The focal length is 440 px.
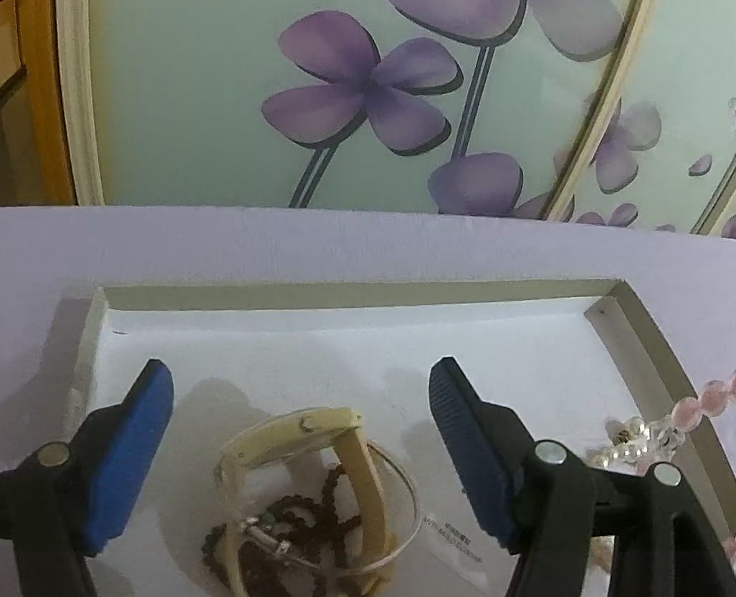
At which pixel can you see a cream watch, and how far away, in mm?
[304,438], 130 mm

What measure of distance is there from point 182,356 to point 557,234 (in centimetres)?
28.3

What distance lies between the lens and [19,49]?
170.1 centimetres

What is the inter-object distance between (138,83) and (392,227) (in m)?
0.407

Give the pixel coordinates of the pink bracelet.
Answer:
[734,406]

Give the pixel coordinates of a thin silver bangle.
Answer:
(405, 535)

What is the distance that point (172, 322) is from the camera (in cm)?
17.3

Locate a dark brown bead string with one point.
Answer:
[290, 578]

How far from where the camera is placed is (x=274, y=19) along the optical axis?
43.7 cm

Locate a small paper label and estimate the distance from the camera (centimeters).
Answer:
(455, 549), 14.6 centimeters

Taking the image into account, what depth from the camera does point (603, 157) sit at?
0.795m

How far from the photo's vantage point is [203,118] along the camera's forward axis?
0.510 metres

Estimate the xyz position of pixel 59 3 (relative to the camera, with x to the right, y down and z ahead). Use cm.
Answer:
(-33.6, -32.9, 31.7)

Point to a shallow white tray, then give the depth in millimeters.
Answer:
(347, 298), 196 millimeters

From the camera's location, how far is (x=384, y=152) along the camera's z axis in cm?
62.8

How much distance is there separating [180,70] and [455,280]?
44.9 centimetres

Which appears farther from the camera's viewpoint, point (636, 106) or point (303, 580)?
point (636, 106)

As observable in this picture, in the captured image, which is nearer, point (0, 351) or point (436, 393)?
point (436, 393)

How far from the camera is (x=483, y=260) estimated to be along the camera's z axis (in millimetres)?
274

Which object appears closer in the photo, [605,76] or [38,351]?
[38,351]

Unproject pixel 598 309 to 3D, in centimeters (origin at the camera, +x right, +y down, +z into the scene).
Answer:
(15.2, 1.0, 26.0)

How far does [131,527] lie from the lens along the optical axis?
120 mm

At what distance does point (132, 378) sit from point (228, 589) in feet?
0.298
